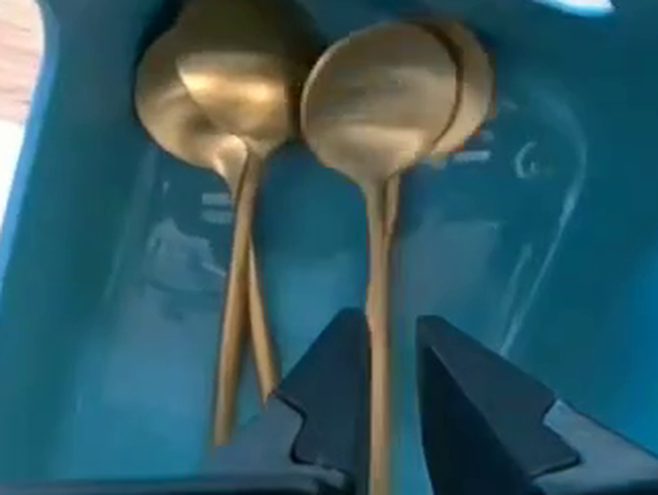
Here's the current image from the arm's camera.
**Question:** Along the direction of approach, how far does the blue bin at (29, 268) lie ahead of the tips in cm?
**Answer:** The blue bin at (29, 268): 3.5 centimetres.

**Question:** From the jaws, how far left or right is the blue bin at (29, 268) in cm?
**Answer:** About 8.0 centimetres left, I think.

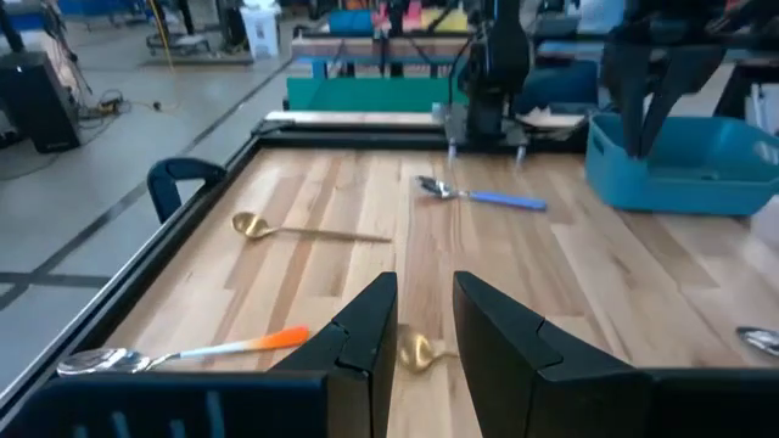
**Question:** Along the direction of approach, how far does the gold bowl at (415, 353) lie ahead of the tips in cm?
**Answer:** The gold bowl at (415, 353): 15.7 centimetres.

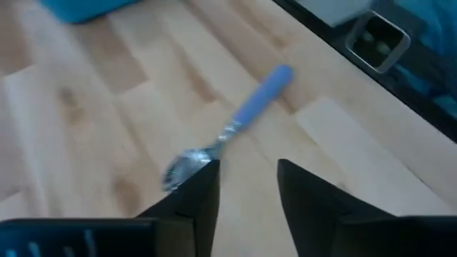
**Question:** Along the direction of approach, how far does the lavender-handled spoon lie ahead of the tips in cm?
**Answer:** The lavender-handled spoon: 9.9 centimetres.

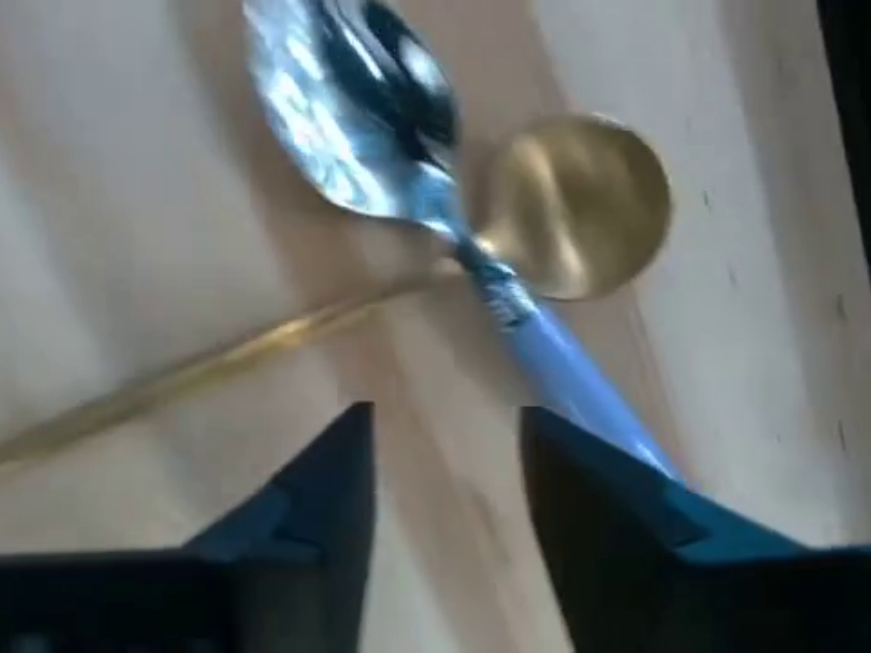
**Question:** Along the direction of approach, how far does the lavender-handled spoon at (358, 91) lie ahead of the tips in cm?
**Answer:** The lavender-handled spoon at (358, 91): 3.9 centimetres.

